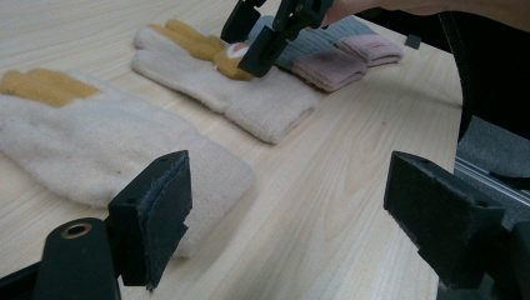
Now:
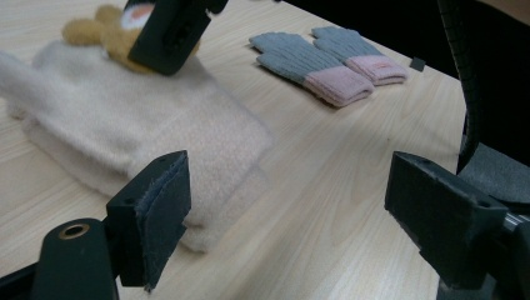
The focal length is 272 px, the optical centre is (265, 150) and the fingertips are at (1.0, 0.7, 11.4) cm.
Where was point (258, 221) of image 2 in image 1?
[245, 220]
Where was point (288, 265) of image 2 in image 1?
[278, 265]
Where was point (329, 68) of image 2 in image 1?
[319, 50]
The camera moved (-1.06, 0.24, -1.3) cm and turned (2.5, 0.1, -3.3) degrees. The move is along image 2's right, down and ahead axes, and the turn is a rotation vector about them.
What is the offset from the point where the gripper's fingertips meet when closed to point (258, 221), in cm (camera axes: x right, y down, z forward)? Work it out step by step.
In image 1: (245, 220)
Lens distortion: small
With the camera's turn undone = (245, 220) rotated by (-2.5, -0.1, 3.3) degrees = (240, 232)
Shift in x = 240 - 258 = -18 px
Pixels from centre = 240 - 265 = -25 px
Depth = (focal length * move right - pixels from centre * move ahead) / shift = (272 * (-1.06) - (-25) * (-1.3)) / (-18) = (-288.32 - 32.5) / (-18) = -320.82 / (-18) = 17.8 cm
Right of the camera = (x - centre x) * depth / focal length = (258 - 265) * 17.8 / 272 = -0.5 cm
Down from the camera = (y - centre y) * depth / focal length = (221 - 150) * 17.8 / 272 = 4.6 cm
From the fingertips = (right, down, depth) - fingertips = (-0.5, 4.6, 17.8) - (1.0, 0.7, 11.4) = (-1.5, 3.9, 6.4) cm
Is that point where the fingertips would close? no
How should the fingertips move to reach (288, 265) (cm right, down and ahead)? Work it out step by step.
In image 1: (278, 265)
Lens distortion: small
With the camera's turn undone = (278, 265) rotated by (-2.5, -0.1, 3.3) degrees = (271, 280)
Shift in x = 271 - 288 = -17 px
Pixels from centre = 271 - 265 = 6 px
Depth = (focal length * move right - pixels from centre * move ahead) / shift = (272 * (-1.06) - 6 * (-1.3)) / (-17) = (-288.32 - (-7.8)) / (-17) = -280.52 / (-17) = 16.5 cm
Right of the camera = (x - centre x) * depth / focal length = (288 - 265) * 16.5 / 272 = 1.4 cm
Down from the camera = (y - centre y) * depth / focal length = (265 - 150) * 16.5 / 272 = 7.0 cm
From the fingertips = (right, down, depth) - fingertips = (1.4, 7.0, 16.5) - (1.0, 0.7, 11.4) = (0.4, 6.3, 5.1) cm
Is that point where the fingertips would close? no
